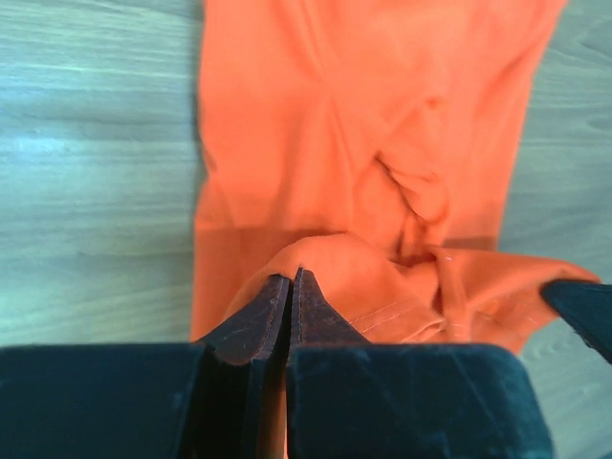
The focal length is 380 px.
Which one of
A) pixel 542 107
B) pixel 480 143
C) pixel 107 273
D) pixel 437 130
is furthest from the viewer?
pixel 542 107

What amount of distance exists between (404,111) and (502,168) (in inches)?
4.43

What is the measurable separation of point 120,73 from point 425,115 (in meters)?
0.152

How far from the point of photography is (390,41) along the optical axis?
18.9 centimetres

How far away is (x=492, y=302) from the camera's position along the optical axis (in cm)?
22.6

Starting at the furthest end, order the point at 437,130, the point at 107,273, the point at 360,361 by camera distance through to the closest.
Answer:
the point at 437,130, the point at 107,273, the point at 360,361

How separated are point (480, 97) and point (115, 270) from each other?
0.763ft

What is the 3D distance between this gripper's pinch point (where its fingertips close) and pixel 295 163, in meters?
0.066

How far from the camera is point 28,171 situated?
157mm

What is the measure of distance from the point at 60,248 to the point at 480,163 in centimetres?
24.9

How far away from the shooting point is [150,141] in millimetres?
174

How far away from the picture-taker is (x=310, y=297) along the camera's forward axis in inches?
4.24

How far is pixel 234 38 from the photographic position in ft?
0.555

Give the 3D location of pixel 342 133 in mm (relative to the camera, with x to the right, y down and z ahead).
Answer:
(18, -52, 193)

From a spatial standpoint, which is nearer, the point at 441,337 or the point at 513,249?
the point at 441,337

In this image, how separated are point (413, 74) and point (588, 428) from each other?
476 mm

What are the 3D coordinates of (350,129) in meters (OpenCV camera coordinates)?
(0.022, -0.054, 0.193)

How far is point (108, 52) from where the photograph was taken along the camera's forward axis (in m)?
0.159

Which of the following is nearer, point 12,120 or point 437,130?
point 12,120

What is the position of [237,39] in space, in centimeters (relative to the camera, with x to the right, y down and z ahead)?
(-3.2, -8.9, 17.0)

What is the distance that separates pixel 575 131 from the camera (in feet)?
0.983

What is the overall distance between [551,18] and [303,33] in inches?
6.84

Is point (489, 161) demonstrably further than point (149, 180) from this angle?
Yes

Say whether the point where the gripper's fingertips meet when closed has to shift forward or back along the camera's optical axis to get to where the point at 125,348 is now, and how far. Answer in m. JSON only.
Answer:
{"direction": "back", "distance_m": 0.115}

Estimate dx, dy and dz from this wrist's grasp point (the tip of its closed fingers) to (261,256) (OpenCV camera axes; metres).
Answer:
(-0.019, -0.005, 0.047)

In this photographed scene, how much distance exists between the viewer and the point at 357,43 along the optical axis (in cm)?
18.3

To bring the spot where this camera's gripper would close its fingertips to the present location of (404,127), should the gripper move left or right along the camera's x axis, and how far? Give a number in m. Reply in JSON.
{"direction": "right", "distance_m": 0.057}
